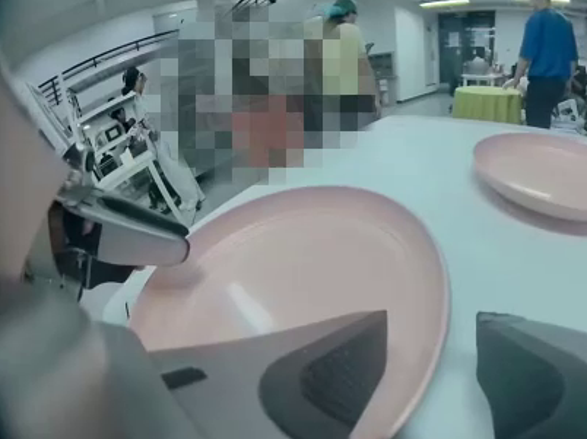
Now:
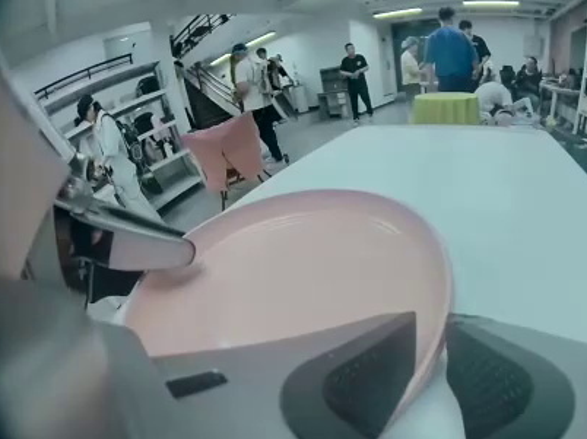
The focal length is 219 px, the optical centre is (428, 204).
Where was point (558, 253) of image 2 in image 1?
out of view
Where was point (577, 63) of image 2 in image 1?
out of view
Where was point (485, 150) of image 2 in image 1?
[521, 154]
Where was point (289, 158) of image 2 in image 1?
[323, 142]
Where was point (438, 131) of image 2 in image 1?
[473, 128]
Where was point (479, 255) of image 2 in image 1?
[493, 283]
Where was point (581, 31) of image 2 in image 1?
out of view
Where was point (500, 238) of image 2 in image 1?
[521, 264]
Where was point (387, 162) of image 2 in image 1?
[413, 157]
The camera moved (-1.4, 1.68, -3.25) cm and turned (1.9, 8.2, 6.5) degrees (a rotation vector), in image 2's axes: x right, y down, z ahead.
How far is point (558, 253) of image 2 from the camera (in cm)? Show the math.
In image 1: out of view, so can't triangulate
Depth ≈ 21.1 cm
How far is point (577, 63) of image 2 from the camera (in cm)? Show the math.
In image 1: out of view, so can't triangulate
Depth ≈ 278.9 cm
